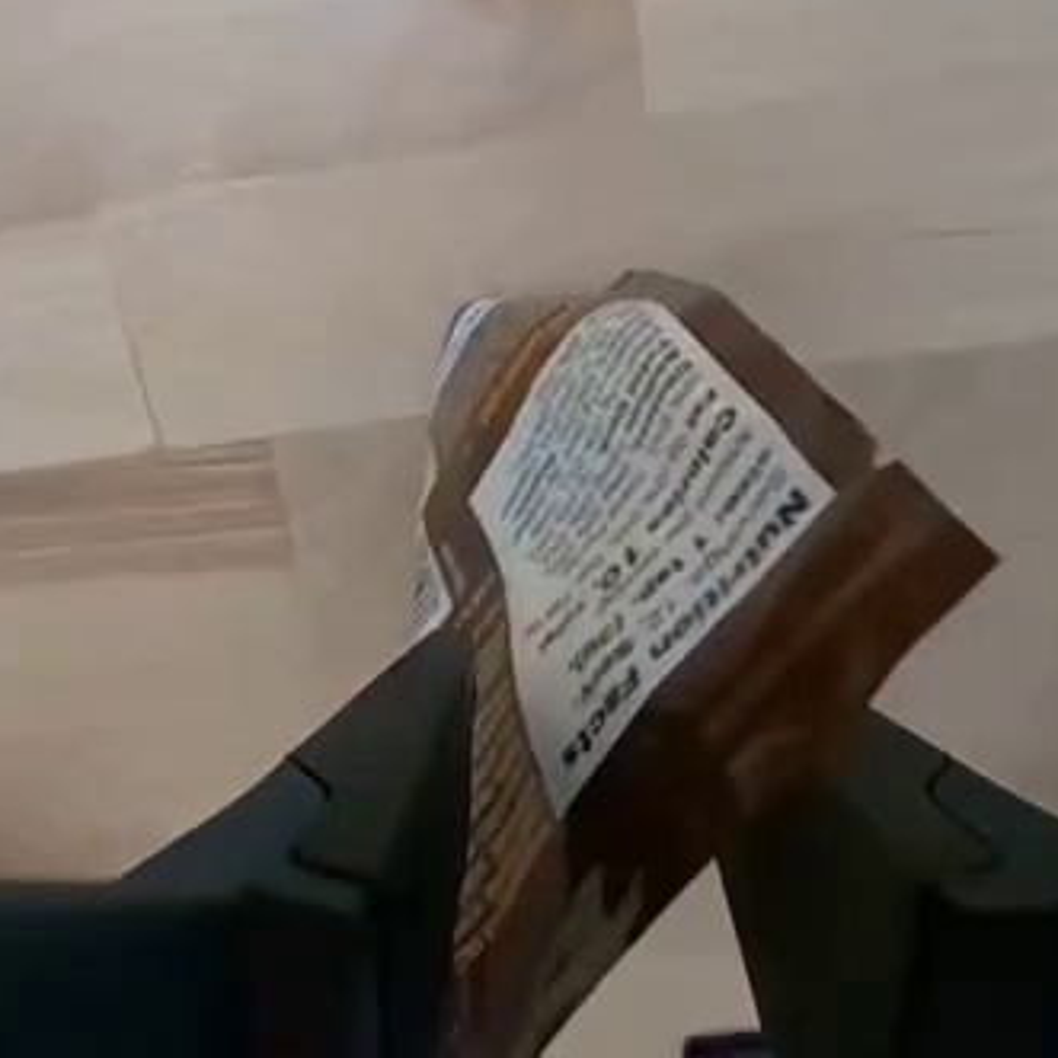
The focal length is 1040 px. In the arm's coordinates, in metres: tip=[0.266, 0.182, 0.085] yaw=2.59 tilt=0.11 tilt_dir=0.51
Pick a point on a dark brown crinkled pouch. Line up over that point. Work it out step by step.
Dark brown crinkled pouch: pixel (688, 576)
Going straight down, the gripper lands at: (585, 664)
Error right in the picture ≈ 0.009 m
Error up in the picture ≈ 0.014 m
Picture right, in the arm's axes = (cos(yaw), sin(yaw)) = (cos(2.59), sin(2.59)) = (-0.852, 0.524)
Picture up, in the arm's axes = (-sin(yaw), cos(yaw)) = (-0.524, -0.852)
Move = error right × picture right + error up × picture up = 0.009 × (-0.852, 0.524) + 0.014 × (-0.524, -0.852) = (-0.015, -0.007) m
Target = tip + move = (0.266, 0.182) + (-0.015, -0.007) = (0.251, 0.175) m
Length of the move = √((-0.015)² + (-0.007)²) = 0.017 m
Lined up before moving (within 0.02 m)? 0.017 < 0.02, so yes
